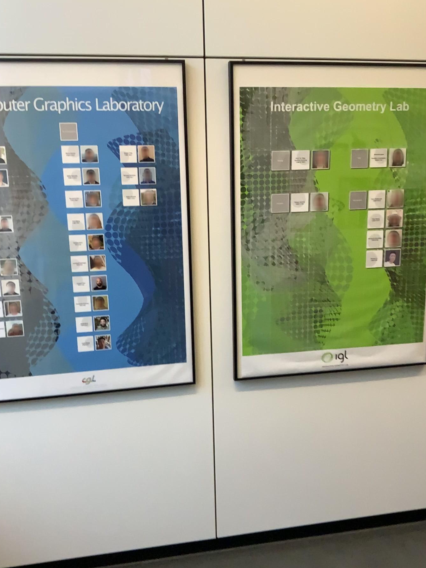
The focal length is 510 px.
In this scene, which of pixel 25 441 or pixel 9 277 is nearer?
pixel 9 277

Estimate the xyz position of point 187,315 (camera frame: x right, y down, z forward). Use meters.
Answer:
(-0.11, 0.13, 2.09)

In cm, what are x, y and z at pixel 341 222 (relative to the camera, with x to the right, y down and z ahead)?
(54, -26, 214)

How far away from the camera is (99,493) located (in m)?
2.20

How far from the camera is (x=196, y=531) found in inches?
91.2

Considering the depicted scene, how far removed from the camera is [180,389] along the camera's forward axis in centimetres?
218

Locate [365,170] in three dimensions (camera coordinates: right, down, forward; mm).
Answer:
(636, -473, 2116)

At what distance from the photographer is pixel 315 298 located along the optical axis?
7.15 ft

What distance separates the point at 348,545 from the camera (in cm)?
238

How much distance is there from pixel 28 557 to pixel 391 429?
1736 mm

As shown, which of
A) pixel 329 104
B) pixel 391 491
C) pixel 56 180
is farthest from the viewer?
pixel 391 491

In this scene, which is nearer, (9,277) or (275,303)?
(9,277)

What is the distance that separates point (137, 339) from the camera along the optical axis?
2073 mm

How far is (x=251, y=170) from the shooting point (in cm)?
203

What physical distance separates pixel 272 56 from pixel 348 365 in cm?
134

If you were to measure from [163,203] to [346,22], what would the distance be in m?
1.02

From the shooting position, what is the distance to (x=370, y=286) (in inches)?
87.2

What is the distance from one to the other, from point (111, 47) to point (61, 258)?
0.81m

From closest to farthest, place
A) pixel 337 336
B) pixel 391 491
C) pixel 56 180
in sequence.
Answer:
pixel 56 180 → pixel 337 336 → pixel 391 491

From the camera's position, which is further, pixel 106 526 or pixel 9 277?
pixel 106 526

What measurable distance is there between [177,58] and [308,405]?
1562 mm

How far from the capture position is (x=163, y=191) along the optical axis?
1.99 meters

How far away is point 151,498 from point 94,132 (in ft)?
5.15
